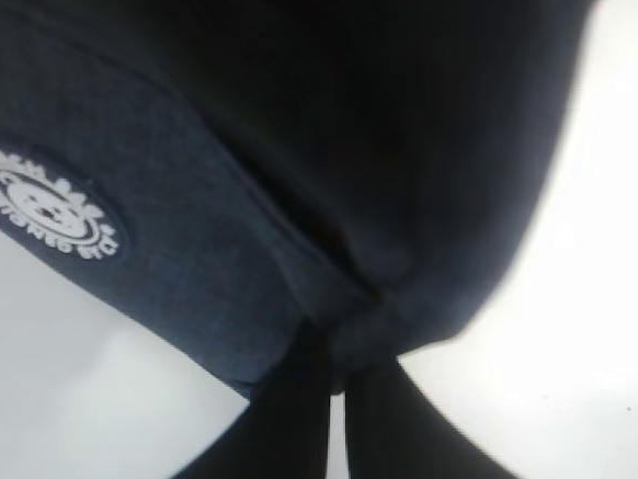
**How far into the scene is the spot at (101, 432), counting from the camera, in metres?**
0.22 metres

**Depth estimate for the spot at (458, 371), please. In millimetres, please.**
239 millimetres

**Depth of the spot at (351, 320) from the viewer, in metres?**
0.11 metres

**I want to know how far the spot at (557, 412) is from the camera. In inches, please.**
10 inches

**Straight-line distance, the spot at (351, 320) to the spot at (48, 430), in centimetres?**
16 centimetres

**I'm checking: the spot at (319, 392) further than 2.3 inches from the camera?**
yes

